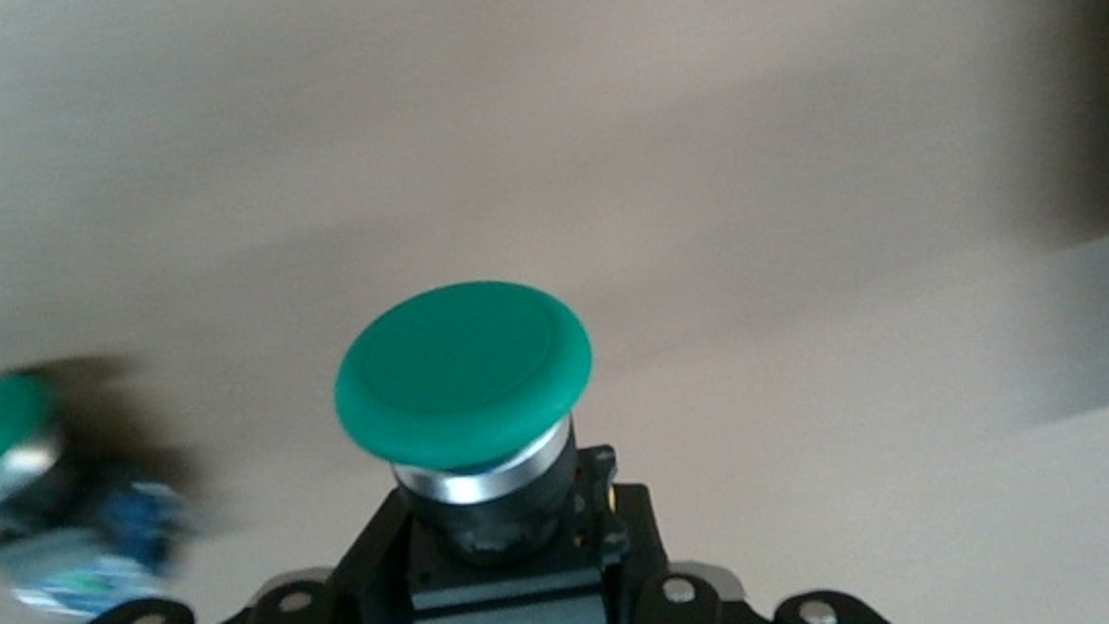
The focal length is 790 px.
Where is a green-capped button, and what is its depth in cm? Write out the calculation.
Location: (463, 374)
Edge pixels: (336, 407), (587, 344)
Apparent span = √((587 - 336)² + (407 - 344)²) = 259 px
Actual span ≈ 3.9 cm
Distance = focal length × actual span / apparent span = 790 × 3.9 / 259 = 11.9 cm
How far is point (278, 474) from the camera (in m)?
0.253
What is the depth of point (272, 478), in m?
0.254
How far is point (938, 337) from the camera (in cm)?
24.5
